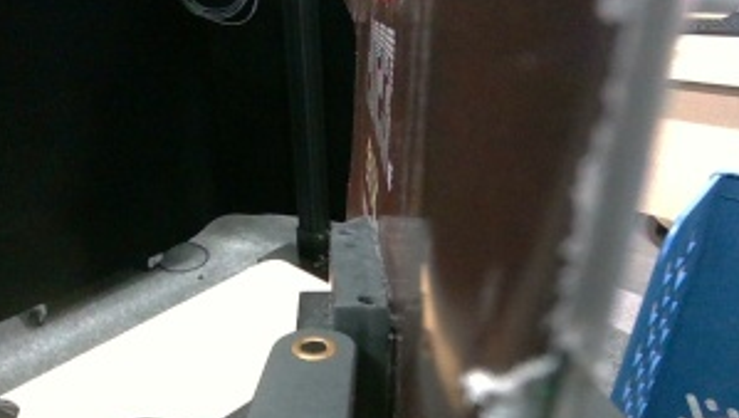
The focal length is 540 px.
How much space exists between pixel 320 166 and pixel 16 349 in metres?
1.043

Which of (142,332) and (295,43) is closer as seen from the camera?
(142,332)

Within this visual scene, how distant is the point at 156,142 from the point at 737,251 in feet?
4.962

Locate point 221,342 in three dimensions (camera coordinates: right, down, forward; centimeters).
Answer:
(-16.3, 14.6, 57.5)

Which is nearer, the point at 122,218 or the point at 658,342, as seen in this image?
the point at 658,342

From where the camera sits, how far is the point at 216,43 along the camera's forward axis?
5.169ft

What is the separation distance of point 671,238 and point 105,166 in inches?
59.19

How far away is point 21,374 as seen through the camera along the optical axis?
4.544 feet

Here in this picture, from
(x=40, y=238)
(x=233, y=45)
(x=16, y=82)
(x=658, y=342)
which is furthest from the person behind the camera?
(x=233, y=45)

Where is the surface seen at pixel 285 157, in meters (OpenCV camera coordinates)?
(-0.273, -0.167, 1.730)

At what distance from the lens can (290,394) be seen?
0.208ft

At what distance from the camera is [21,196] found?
1301 mm

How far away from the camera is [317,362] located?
0.230 feet

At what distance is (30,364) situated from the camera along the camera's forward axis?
4.675 feet

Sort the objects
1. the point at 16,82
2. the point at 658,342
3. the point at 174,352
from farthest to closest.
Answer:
the point at 16,82 → the point at 174,352 → the point at 658,342

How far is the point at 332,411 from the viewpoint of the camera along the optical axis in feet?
0.200

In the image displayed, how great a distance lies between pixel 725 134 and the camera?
1.251 metres

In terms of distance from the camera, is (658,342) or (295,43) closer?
(658,342)

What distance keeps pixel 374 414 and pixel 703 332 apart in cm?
28.9

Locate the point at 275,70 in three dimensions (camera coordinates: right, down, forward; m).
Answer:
(-0.282, -0.413, 1.605)

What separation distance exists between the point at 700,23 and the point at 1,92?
1776 millimetres

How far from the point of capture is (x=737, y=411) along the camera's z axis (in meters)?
0.309

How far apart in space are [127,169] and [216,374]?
1149 mm
